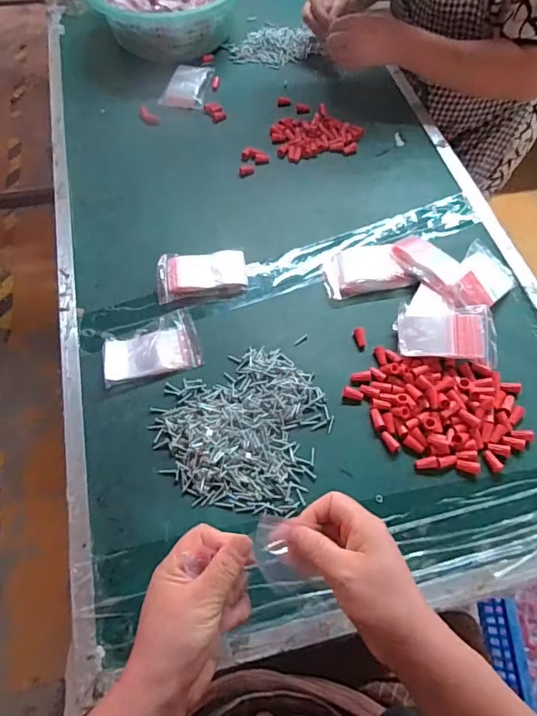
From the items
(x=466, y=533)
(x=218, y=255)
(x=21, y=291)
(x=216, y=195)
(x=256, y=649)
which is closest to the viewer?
(x=256, y=649)

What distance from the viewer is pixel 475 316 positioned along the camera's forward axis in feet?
1.915

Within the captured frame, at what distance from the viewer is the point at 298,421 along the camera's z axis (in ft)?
1.792

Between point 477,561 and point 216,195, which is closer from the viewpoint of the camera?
point 477,561

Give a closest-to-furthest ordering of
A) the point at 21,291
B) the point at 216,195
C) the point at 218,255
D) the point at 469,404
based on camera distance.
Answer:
1. the point at 469,404
2. the point at 218,255
3. the point at 216,195
4. the point at 21,291

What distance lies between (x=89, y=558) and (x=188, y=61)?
0.799 m

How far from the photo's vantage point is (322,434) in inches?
21.35

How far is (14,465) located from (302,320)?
3.331 feet

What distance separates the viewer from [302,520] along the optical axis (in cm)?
40.5

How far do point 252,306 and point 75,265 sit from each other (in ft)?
0.819

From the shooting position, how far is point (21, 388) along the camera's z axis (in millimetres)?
1356

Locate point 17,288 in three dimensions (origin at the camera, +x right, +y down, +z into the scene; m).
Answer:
(-0.791, -0.219, 1.522)

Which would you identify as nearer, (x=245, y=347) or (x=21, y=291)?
(x=245, y=347)

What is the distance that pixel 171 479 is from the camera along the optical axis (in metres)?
0.520

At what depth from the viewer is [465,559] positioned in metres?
0.490

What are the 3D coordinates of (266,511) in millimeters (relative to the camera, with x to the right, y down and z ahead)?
(-3, 155, 506)

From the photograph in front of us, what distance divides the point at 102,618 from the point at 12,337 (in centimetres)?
119.1

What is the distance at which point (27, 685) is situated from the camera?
1.064m

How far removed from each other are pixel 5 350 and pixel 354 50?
122.8cm

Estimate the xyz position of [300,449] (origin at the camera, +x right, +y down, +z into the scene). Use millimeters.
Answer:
(34, 98, 534)

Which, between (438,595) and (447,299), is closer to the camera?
(438,595)

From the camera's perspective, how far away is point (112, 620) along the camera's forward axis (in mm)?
462

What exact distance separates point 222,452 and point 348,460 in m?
0.134
